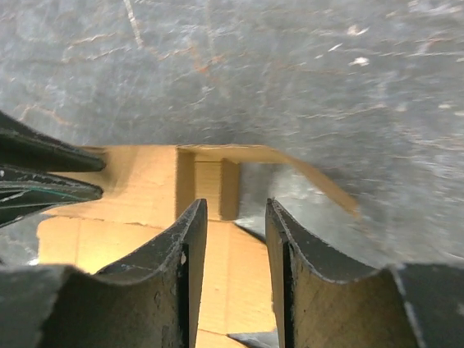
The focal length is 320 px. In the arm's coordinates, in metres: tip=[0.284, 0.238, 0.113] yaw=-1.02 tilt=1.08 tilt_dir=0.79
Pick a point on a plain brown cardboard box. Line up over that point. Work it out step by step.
Plain brown cardboard box: at (151, 182)
Where the gripper would land: (291, 210)
Error right in the picture: about -0.062 m
Error up in the picture: about 0.017 m
Picture right, in the arm's axes = (cos(yaw), sin(yaw)) = (cos(-1.02), sin(-1.02)) = (0.523, -0.852)
Picture up, in the arm's axes = (-sin(yaw), cos(yaw)) = (0.852, 0.523)
Move = error right * picture right + error up * picture up = -0.062 * (0.523, -0.852) + 0.017 * (0.852, 0.523) = (-0.018, 0.062) m
New position = tip + move = (0.284, 0.238) + (-0.018, 0.062) = (0.266, 0.300) m
Distance to move = sqrt((-0.018)^2 + 0.062^2) = 0.065 m
Lined up before the move (within 0.02 m)? 0.065 >= 0.02, so no
